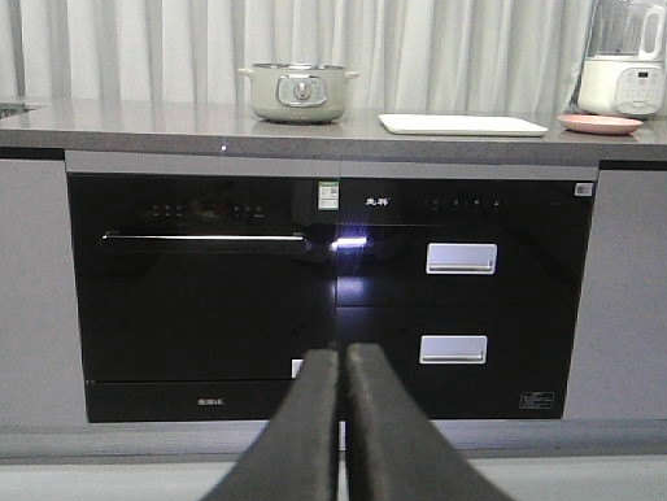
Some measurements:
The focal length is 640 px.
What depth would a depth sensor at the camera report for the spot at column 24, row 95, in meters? 1.96
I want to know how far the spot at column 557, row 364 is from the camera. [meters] 1.61
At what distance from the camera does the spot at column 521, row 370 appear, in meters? 1.61
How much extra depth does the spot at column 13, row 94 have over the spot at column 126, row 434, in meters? 0.35
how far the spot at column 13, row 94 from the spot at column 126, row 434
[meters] 1.09
